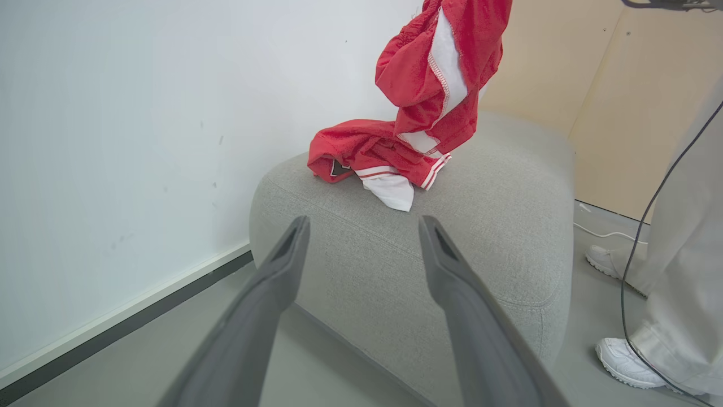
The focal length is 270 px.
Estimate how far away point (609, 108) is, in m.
1.184
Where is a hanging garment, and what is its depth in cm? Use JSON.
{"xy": [418, 74], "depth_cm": 30.2}
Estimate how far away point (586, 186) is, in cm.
137.0
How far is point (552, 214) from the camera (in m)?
0.462
